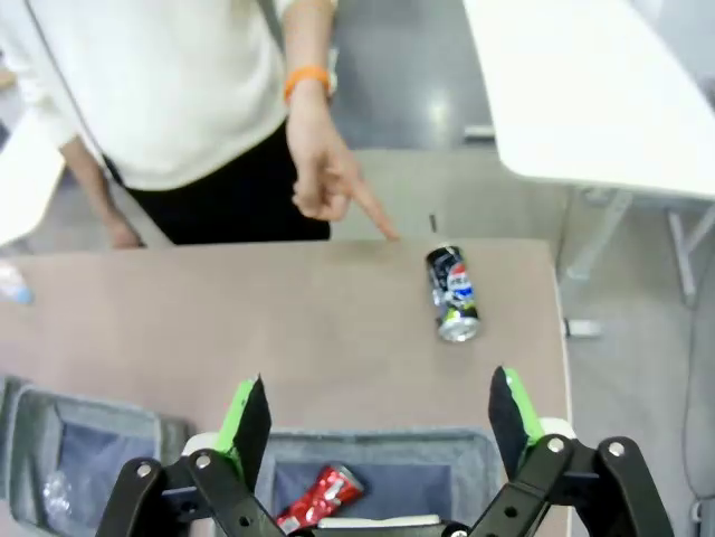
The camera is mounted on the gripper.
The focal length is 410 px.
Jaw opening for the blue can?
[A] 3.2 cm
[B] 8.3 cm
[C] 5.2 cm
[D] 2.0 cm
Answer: [C] 5.2 cm
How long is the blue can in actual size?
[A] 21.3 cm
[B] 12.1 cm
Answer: [B] 12.1 cm
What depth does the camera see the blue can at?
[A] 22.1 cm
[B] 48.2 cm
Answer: [B] 48.2 cm
